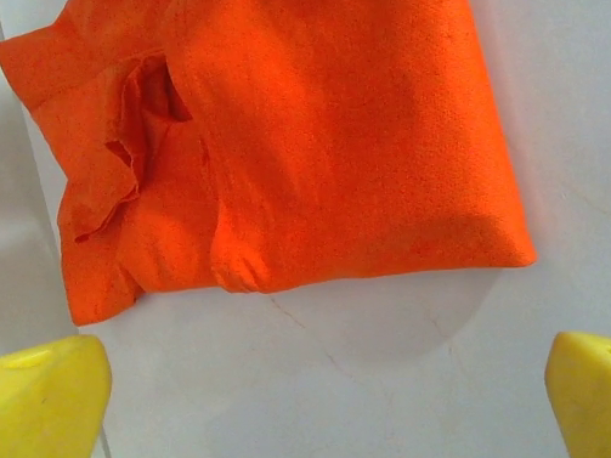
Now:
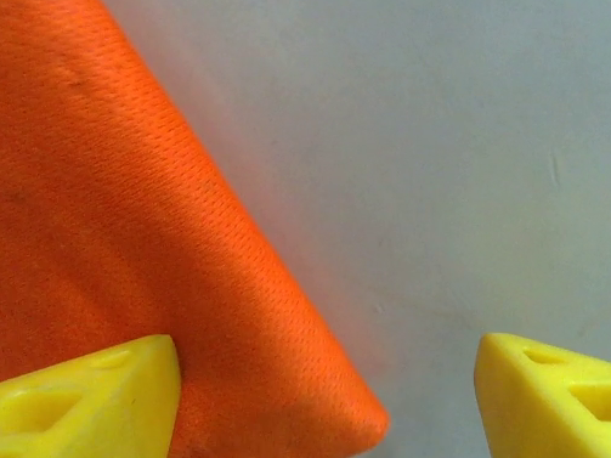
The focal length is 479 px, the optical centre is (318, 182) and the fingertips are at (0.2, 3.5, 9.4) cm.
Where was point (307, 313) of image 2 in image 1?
[504, 174]
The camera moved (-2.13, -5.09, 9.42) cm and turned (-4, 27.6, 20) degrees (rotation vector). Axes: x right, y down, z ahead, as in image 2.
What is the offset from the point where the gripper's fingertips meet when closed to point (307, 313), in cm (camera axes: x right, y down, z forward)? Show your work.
In image 1: (504, 174)
Lens distortion: small
Corrected for the turn = (504, 174) rotated by (4, -27.6, -20) degrees = (250, 121)
Disparity in y = 121 - 313 = -192 px
Pixels from centre = 121 - 182 = -61 px
Depth = (focal length · move down - pixels from centre · move ahead) / disparity = (479 · (-5.09) - (-61) · 9.42) / (-192) = (-2438.11 - (-574.62)) / (-192) = -1863.49 / (-192) = 9.7 cm
Right of the camera = (x - centre x) · depth / focal length = (307 - 318) · 9.7 / 479 = -0.2 cm
Down from the camera = (y - centre y) · depth / focal length = (313 - 182) · 9.7 / 479 = 2.7 cm
Offset = (right, down, depth) - fingertips = (-0.2, 2.7, 9.7) - (0.2, 3.5, 9.4) = (-0.4, -0.8, 0.3) cm
Is that point where the fingertips would close? maybe
